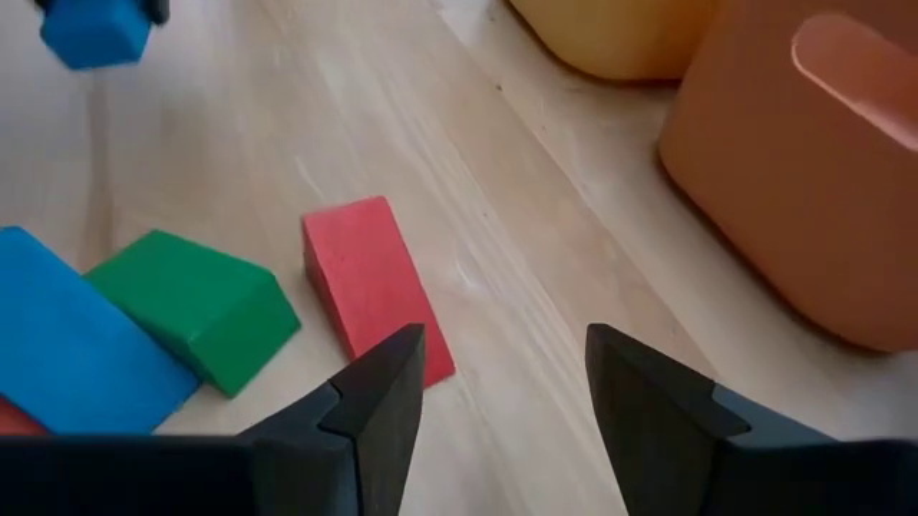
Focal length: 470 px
Prompt: If a robot asked for the item further right, in the camera's view, chose wrongly, which did it take, the red block near (362, 270) or the green block near (205, 300)?
Response: the green block

Prompt: For a viewer looking at a mirror reflection of this photo, which item sits on the right-hand side, the green block near (205, 300) or the red block near (362, 270)?
Response: the green block

